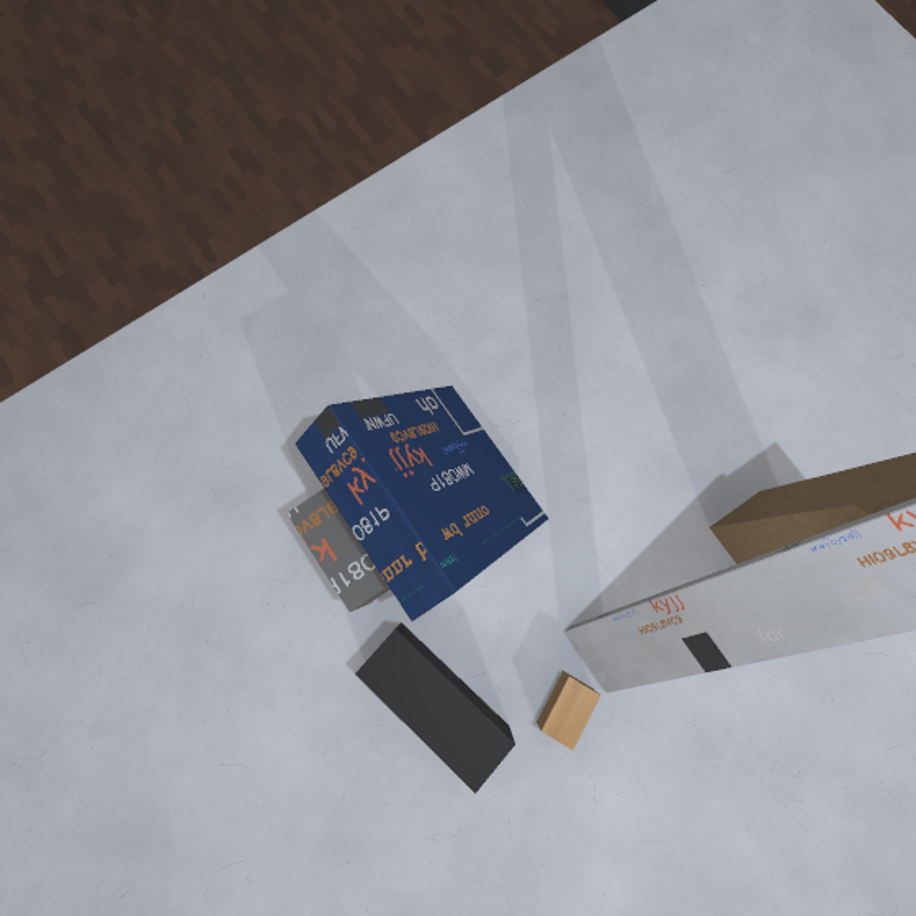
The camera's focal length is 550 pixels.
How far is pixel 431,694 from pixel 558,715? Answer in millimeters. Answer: 77
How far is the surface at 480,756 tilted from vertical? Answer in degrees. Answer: 90
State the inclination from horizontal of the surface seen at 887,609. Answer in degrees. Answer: 57
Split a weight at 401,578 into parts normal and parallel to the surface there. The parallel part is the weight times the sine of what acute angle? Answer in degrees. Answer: 38
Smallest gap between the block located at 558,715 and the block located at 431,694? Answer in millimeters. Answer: 17
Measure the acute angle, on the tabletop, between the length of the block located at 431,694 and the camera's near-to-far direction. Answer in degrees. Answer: 49
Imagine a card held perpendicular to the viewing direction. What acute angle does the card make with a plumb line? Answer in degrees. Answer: 79
